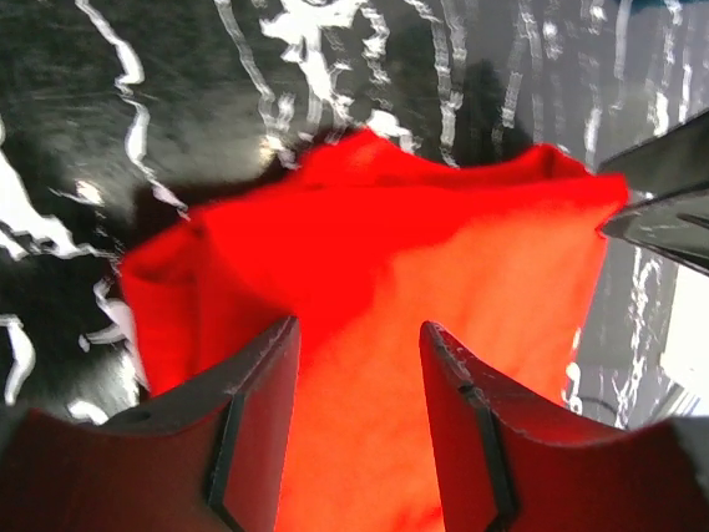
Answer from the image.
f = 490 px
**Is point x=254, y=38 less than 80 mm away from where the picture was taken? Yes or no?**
no

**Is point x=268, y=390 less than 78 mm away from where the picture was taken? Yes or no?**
no

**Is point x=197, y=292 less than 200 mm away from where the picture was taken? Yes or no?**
yes

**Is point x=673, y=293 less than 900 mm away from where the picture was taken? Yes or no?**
yes

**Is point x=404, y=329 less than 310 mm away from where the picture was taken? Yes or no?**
yes

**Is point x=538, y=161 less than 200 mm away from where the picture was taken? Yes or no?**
no

